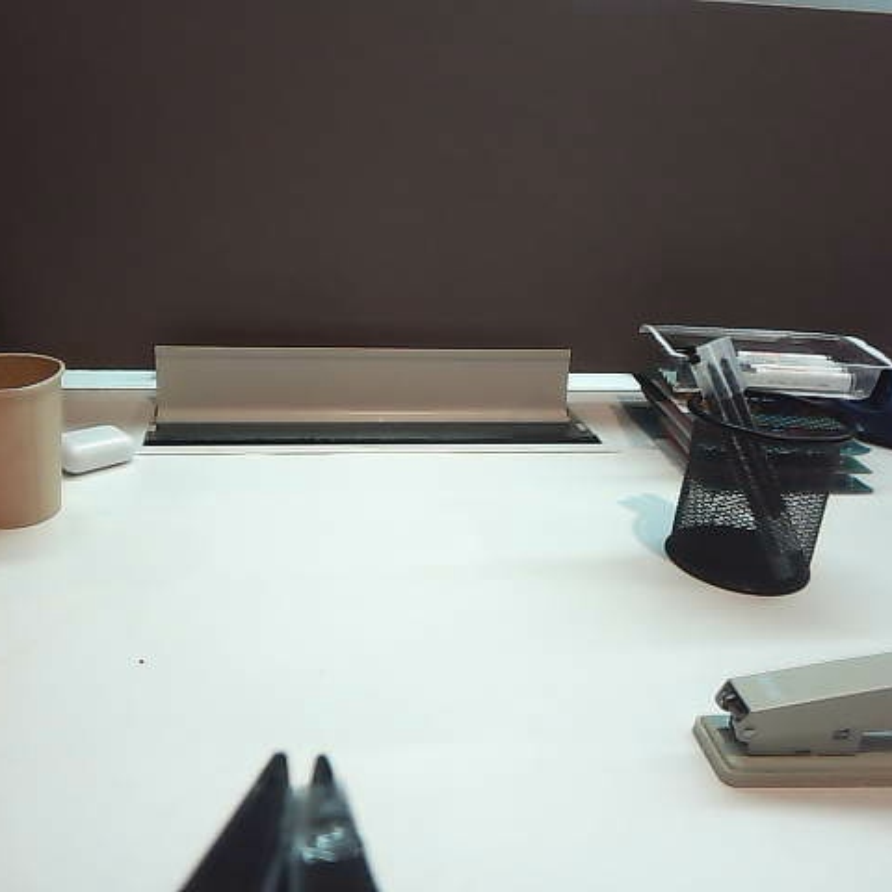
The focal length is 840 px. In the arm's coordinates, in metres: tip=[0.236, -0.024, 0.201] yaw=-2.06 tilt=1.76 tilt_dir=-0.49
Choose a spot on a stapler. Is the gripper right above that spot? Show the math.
Stapler: pixel (866, 720)
Spot straight below the gripper: below the picture
Offset right in the picture: about 0.205 m
Offset up in the picture: about 0.215 m
Picture right, in the arm's axes = (cos(yaw), sin(yaw)) = (cos(-2.06), sin(-2.06)) = (-0.470, -0.883)
Picture up, in the arm's axes = (-sin(yaw), cos(yaw)) = (0.883, -0.470)
Move = offset right * picture right + offset up * picture up = 0.205 * (-0.470, -0.883) + 0.215 * (0.883, -0.470) = (0.093, -0.282) m
Goal = tip + move = (0.236, -0.024) + (0.093, -0.282) = (0.329, -0.306) m
Distance to move = sqrt(0.093^2 + (-0.282)^2) = 0.297 m
Lined up (within 0.02 m)? 0.297 >= 0.02, so no
